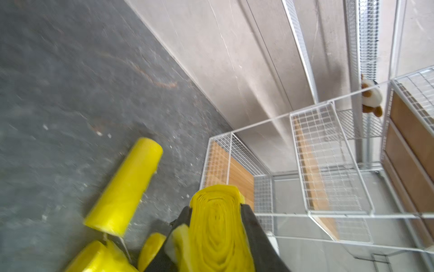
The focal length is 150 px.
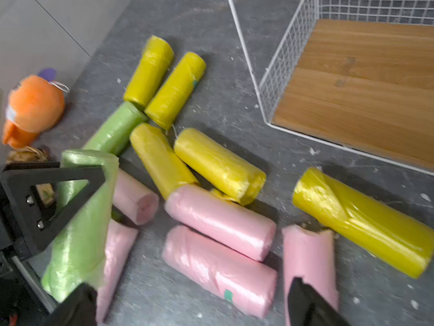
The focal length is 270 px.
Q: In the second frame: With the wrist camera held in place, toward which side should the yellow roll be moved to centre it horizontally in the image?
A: left
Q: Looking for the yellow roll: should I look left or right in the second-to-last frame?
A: left
